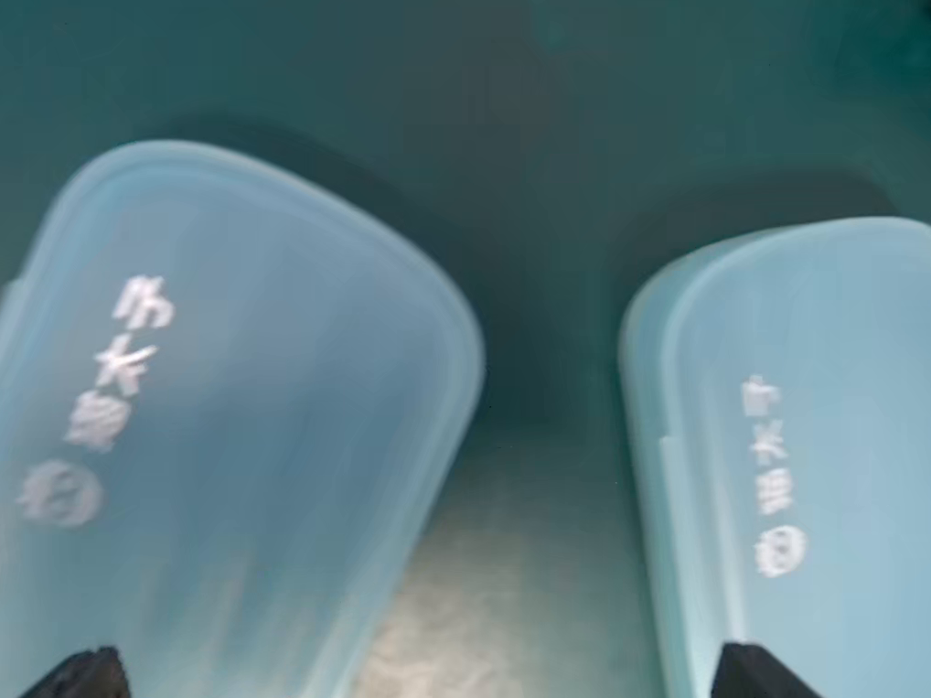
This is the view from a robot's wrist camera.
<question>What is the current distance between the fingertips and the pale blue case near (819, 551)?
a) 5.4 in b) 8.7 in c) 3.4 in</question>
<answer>c</answer>
